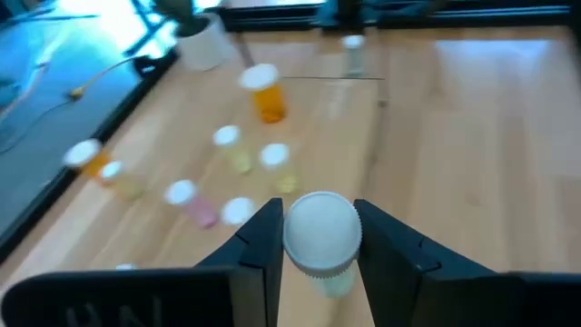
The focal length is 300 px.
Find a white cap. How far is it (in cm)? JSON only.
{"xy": [259, 77], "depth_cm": 35.9}
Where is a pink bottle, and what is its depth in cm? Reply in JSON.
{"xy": [182, 196], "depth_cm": 28.1}
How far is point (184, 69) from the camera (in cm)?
62.7
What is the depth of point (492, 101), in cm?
40.2
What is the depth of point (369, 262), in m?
0.090
